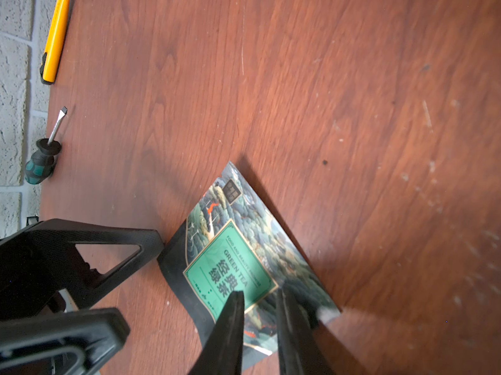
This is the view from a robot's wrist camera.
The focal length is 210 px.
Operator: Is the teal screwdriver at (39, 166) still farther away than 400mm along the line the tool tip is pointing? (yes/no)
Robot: no
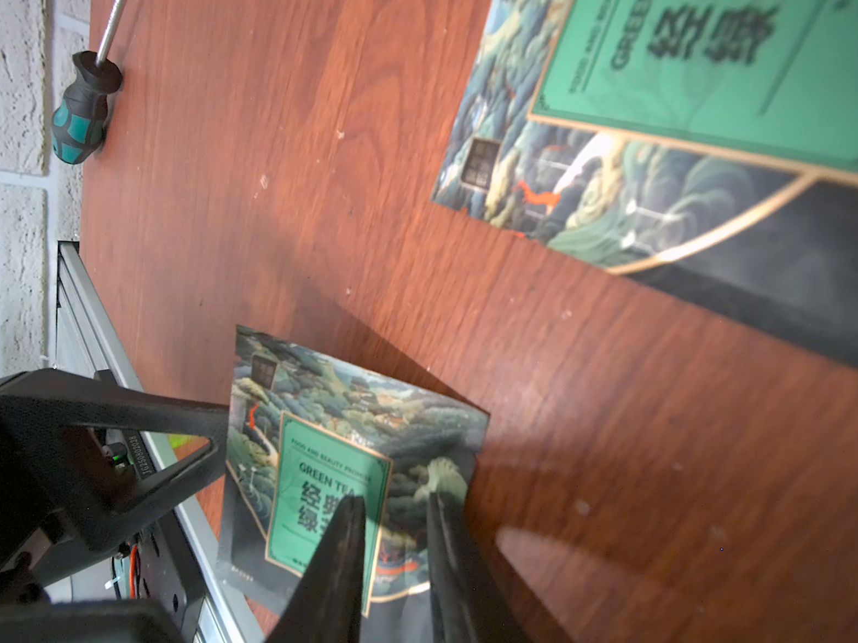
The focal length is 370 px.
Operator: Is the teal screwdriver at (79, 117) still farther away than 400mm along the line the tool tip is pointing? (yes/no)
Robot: no
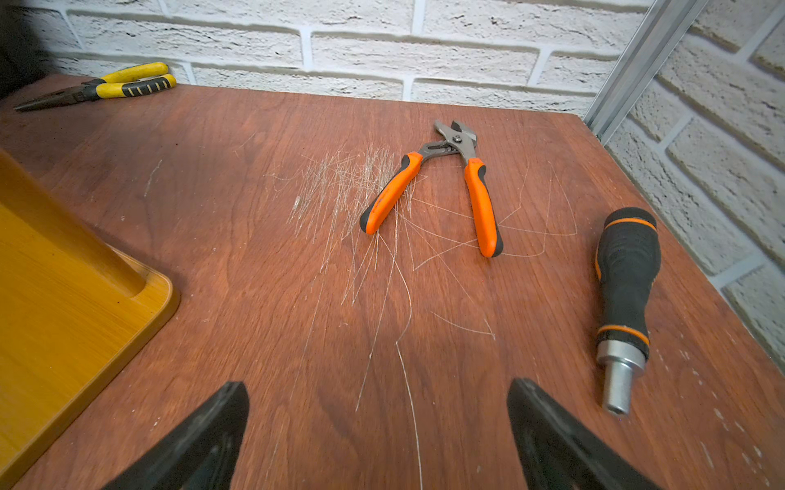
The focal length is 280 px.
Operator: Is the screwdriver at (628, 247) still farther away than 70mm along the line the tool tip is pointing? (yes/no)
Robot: yes
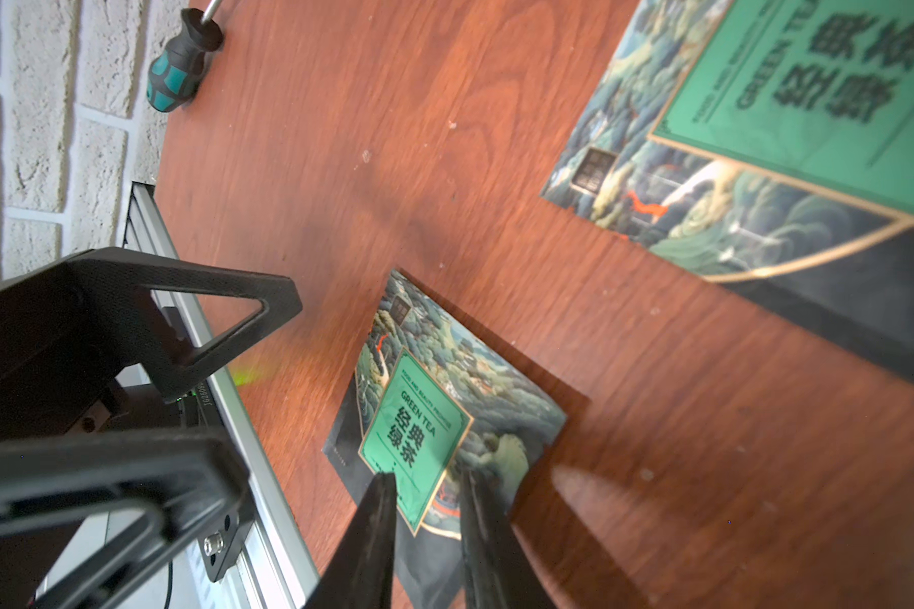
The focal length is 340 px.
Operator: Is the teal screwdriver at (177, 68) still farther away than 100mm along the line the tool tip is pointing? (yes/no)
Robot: yes
